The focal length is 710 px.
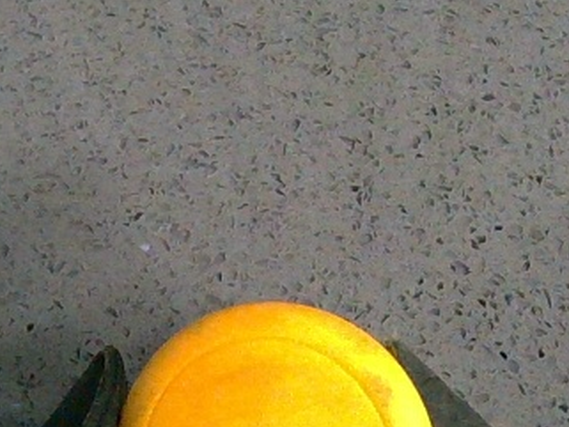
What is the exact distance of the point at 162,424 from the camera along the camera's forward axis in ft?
0.259

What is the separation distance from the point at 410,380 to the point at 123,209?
10.9 cm

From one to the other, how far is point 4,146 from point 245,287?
0.084 m

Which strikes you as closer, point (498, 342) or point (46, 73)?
point (498, 342)

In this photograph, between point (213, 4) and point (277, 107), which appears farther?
point (213, 4)

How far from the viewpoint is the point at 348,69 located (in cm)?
19.9

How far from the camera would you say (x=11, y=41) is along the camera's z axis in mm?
215

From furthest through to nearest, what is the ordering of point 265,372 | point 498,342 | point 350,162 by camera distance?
point 350,162 > point 498,342 > point 265,372

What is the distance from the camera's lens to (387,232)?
0.173m

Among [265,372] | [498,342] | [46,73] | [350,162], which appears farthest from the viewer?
[46,73]

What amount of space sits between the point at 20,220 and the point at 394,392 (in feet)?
0.427

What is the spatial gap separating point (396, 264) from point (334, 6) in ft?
0.278

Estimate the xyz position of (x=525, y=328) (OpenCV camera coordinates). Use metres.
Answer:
(0.051, 0.025, 0.160)

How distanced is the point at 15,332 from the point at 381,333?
87 mm

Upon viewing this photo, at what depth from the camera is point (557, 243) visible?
170 millimetres

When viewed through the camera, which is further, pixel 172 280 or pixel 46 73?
pixel 46 73

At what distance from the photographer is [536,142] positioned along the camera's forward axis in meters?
0.183

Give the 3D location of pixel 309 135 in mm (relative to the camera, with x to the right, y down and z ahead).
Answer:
(6, -20, 189)

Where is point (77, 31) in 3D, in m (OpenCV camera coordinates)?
(-0.065, -0.057, 0.215)

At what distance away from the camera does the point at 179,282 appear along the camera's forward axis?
0.556ft

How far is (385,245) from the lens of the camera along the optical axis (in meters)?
0.171

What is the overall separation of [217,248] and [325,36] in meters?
0.073

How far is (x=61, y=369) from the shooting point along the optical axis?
0.160 metres
